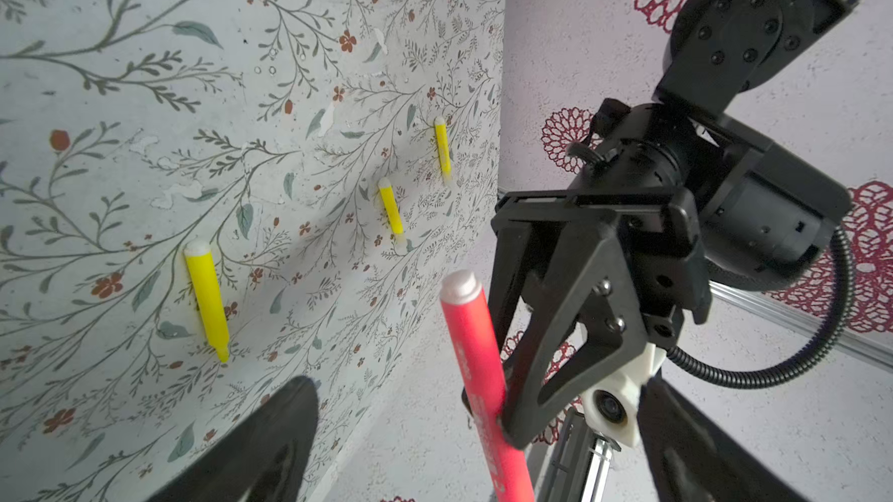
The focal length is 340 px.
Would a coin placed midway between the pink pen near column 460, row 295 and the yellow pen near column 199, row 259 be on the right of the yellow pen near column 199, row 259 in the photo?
Yes.
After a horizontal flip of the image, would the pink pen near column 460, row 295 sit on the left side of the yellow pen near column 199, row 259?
Yes.
